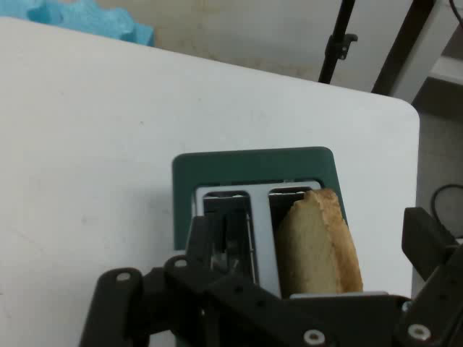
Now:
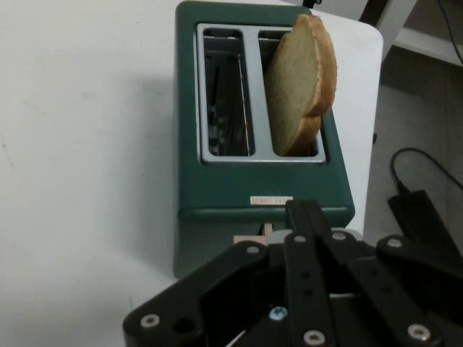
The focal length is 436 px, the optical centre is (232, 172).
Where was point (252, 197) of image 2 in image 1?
out of view
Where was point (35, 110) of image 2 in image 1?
[32, 244]
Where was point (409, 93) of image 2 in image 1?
[447, 121]
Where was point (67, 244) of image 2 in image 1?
out of view
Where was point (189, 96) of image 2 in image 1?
hidden
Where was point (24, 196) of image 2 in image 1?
out of view
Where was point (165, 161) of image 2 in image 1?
hidden
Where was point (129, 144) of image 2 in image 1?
hidden
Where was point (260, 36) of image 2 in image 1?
[270, 193]
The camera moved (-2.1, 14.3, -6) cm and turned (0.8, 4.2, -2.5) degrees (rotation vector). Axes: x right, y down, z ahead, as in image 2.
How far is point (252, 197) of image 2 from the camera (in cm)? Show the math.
In image 1: out of view, so can't triangulate
Depth by eye ≈ 30.3 cm
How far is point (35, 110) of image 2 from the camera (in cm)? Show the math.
In image 1: (32, 244)
Lens distortion: small
With the camera's turn undone = (32, 244) rotated by (-0.8, -4.2, 2.5) degrees = (-12, 243)
Disparity in y = 243 − 110 = 133 px
Pixels from centre = 243 − 172 = 71 px
Depth = (focal length × move down − pixels from centre × move ahead) / disparity = (436 × 14.3 − 71 × (-6)) / 133 = (6234.8 − (-426)) / 133 = 6660.8 / 133 = 50.1 cm
